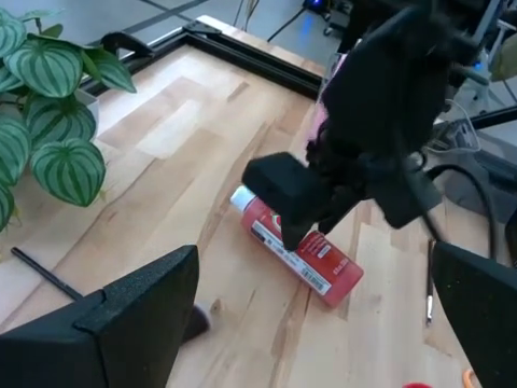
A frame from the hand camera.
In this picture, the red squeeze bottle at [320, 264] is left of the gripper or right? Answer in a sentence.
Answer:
The lateral correction needed for the red squeeze bottle at [320, 264] is to the right.
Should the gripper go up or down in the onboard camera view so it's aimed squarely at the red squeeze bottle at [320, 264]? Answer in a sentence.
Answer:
To aim directly at the red squeeze bottle at [320, 264], the end effector must shift, in its own camera frame, down.
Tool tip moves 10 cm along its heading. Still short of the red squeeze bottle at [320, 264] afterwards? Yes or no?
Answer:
yes
